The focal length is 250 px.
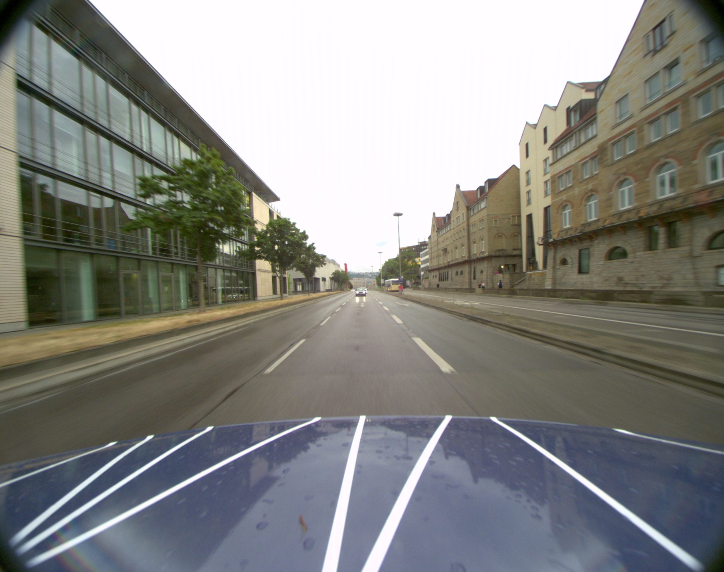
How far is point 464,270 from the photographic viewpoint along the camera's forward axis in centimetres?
5085

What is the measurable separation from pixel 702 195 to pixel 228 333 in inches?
1055

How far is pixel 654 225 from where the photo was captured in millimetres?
17479

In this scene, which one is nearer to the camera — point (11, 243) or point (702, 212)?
point (11, 243)

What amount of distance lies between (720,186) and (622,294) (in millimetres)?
7255

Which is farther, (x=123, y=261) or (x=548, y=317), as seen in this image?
(x=123, y=261)

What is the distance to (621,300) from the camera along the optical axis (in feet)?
54.4

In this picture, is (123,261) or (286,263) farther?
(286,263)

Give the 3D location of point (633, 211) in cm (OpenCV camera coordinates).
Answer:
(2015, -576, 1894)

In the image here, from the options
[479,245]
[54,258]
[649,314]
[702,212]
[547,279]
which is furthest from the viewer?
[479,245]

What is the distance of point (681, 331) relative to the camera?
8.45 metres

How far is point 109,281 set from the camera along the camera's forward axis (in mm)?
20293

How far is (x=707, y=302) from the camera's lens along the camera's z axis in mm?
12413

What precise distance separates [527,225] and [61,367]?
48.1m

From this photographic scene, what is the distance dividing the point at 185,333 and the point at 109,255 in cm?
1225

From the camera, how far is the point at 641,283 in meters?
18.2

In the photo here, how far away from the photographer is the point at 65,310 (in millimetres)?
12883

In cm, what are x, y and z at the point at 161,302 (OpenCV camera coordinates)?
(-1506, 100, 1896)

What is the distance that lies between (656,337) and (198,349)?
1315 cm

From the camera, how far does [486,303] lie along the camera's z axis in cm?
2142

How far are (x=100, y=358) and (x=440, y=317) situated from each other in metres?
12.4

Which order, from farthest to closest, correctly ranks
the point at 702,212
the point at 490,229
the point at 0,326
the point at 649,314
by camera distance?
the point at 490,229 → the point at 702,212 → the point at 649,314 → the point at 0,326

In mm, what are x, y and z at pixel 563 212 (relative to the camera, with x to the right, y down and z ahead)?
(20826, -7931, 26455)
